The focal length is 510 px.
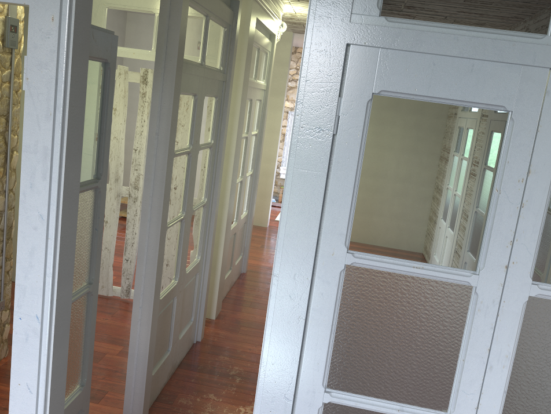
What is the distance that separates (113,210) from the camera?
4635mm

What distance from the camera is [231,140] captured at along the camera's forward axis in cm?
432

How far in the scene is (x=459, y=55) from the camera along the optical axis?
130 centimetres

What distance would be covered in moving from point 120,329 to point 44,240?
113 inches

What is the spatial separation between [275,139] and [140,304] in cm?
524

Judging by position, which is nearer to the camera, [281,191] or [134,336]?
[134,336]

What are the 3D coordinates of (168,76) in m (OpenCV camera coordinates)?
(-0.56, -0.68, 2.64)

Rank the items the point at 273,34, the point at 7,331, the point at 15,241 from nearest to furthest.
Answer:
the point at 7,331, the point at 15,241, the point at 273,34

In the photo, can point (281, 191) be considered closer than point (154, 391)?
No

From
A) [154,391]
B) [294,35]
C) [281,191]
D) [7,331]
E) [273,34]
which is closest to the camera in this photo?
[154,391]

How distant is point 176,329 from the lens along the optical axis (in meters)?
3.60

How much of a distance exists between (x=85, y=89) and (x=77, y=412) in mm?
1361

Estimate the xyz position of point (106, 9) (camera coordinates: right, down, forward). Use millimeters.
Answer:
(-1426, -1660, 4259)

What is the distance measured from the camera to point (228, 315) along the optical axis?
478cm

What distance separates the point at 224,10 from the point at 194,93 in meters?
0.72

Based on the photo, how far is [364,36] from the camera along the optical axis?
1327 mm

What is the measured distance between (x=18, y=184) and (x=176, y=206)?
1486 mm

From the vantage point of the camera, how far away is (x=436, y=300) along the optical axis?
146cm

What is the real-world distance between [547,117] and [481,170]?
0.21 meters

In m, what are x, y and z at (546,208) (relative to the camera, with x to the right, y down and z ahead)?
(0.72, 0.00, 1.36)

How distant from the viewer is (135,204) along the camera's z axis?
4594 millimetres

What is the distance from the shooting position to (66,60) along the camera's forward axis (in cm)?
148

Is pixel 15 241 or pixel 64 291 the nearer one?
pixel 64 291
